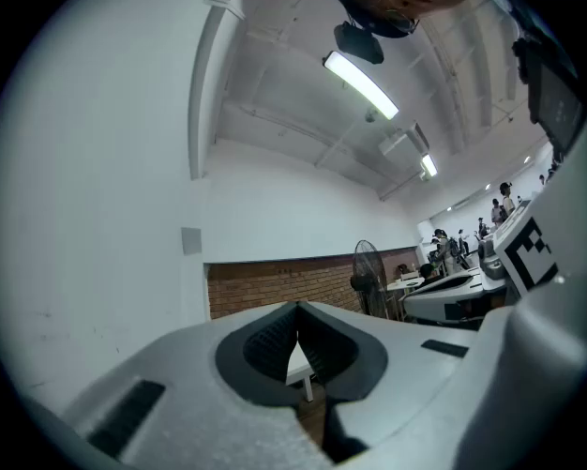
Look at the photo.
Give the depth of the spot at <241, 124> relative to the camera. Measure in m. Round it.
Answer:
1.58 m, roughly.
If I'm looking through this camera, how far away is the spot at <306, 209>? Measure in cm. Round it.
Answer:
The depth is 189 cm.
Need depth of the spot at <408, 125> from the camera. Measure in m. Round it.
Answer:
The camera is 1.49 m from the spot at <408, 125>.
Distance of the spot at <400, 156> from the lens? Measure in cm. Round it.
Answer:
It's 201 cm away.
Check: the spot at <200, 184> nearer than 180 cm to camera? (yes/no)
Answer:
Yes
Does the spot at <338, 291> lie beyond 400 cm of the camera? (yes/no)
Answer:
No
